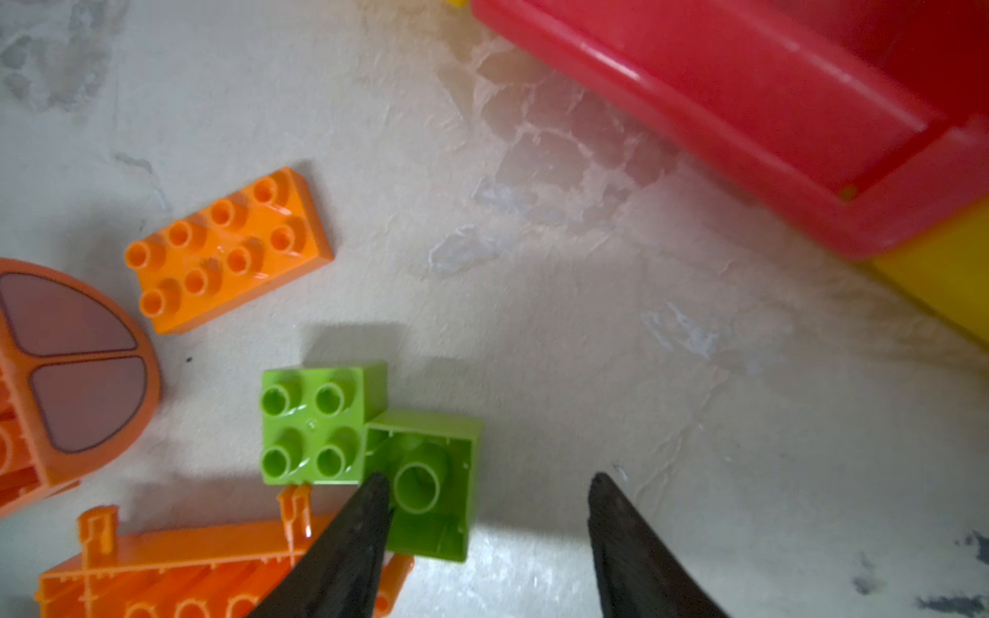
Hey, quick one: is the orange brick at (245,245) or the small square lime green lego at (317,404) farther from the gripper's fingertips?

The orange brick.

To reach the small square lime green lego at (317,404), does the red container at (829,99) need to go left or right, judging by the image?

Left.

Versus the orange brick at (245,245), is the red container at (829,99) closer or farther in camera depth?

Closer.

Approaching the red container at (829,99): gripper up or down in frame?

Up.

